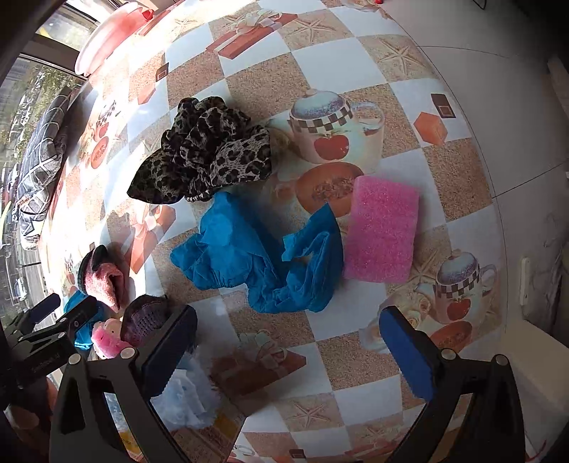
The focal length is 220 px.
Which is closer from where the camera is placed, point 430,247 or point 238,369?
point 430,247

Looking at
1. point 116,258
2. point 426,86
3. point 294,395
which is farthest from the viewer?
point 116,258

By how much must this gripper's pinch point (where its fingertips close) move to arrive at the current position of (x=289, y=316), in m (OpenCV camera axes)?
(0.001, 0.023, 0.042)

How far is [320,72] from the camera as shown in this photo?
0.469ft

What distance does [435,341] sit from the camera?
0.15 meters

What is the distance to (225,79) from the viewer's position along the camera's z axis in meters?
0.16

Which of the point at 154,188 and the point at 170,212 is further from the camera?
the point at 170,212

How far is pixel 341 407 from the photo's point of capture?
17.4 cm

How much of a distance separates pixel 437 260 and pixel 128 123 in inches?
13.66

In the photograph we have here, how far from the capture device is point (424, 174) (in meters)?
0.14

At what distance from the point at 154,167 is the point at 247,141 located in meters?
0.08

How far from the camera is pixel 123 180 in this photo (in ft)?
0.62

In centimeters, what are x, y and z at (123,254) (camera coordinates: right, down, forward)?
(-18.6, 1.2, 19.8)

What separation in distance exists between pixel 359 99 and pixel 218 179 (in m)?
0.13

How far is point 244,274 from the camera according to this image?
14.6 cm

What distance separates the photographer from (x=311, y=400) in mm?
179

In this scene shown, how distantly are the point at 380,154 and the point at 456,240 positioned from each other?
9.3 centimetres

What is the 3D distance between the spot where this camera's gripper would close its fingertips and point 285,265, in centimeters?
3.2

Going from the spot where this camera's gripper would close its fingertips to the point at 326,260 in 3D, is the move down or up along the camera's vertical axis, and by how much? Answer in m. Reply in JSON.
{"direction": "up", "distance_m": 0.027}

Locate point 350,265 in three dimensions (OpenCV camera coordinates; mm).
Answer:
(42, 14, 141)

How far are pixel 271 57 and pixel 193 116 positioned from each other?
0.10m

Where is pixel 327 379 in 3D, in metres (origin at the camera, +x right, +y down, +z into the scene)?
(0.038, 0.125, 0.173)

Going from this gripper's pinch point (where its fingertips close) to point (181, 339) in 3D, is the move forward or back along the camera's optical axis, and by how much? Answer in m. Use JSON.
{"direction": "back", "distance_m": 0.038}

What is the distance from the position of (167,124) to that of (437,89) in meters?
0.26

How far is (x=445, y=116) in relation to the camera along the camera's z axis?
0.13 meters

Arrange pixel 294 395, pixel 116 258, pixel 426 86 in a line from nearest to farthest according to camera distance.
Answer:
pixel 426 86 < pixel 294 395 < pixel 116 258
